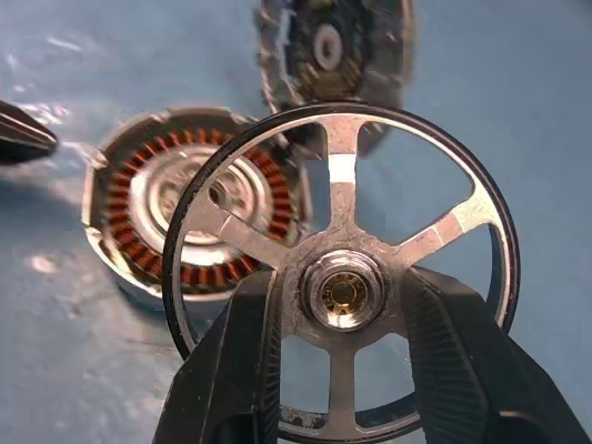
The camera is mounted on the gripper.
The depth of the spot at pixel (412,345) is 3.4 in.
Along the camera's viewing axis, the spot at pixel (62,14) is 10.4 in out.
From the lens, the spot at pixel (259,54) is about 7.6 in away.
